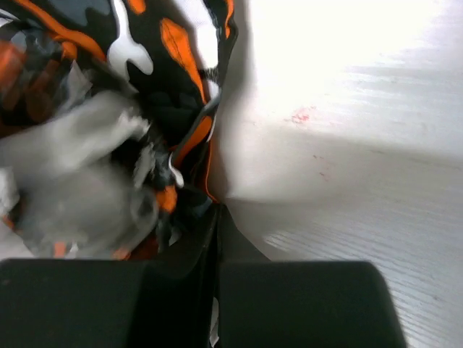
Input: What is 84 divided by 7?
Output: 84 divided by 7 is 12.
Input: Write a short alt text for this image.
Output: Black gripper fingers next to a bold patterned cloth on a pale surface.
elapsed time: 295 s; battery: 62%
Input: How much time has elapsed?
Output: 295 s
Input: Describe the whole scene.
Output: A bunched cloth with a black, orange and white pattern fills the left side, and part of it is blurred. The right side is a mostly bare whitish surface with a few faint reddish marks. Two dark gripper fingers reach in from the bottom.
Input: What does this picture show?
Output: It shows a close view of patterned black, orange and white fabric beside a plain pale surface, with dark gripper fingers at the bottom edge.
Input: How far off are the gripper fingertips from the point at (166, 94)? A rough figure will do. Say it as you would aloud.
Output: Seven centimetres.
